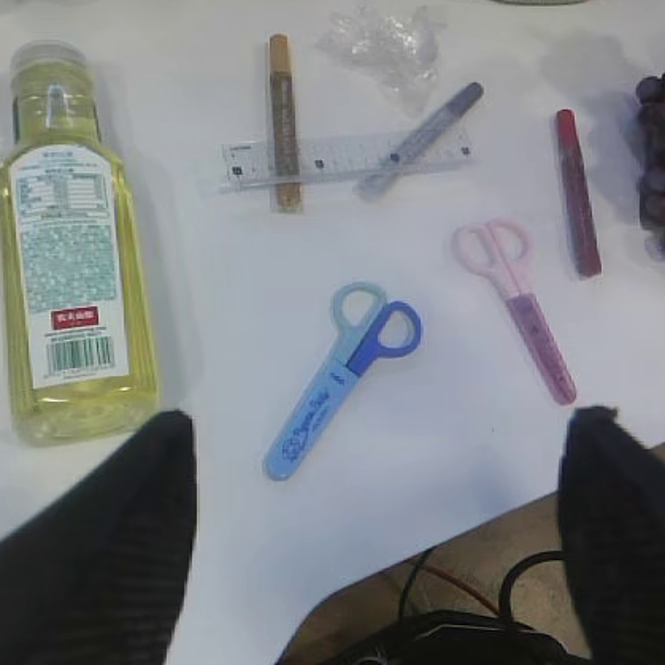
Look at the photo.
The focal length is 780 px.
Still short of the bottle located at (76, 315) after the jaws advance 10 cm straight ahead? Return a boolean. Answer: True
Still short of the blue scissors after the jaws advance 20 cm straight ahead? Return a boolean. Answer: True
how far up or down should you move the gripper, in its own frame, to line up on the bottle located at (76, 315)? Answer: Down by 6.9 cm
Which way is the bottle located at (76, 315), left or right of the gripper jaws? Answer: Left
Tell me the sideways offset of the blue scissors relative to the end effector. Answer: Left by 0.8 cm
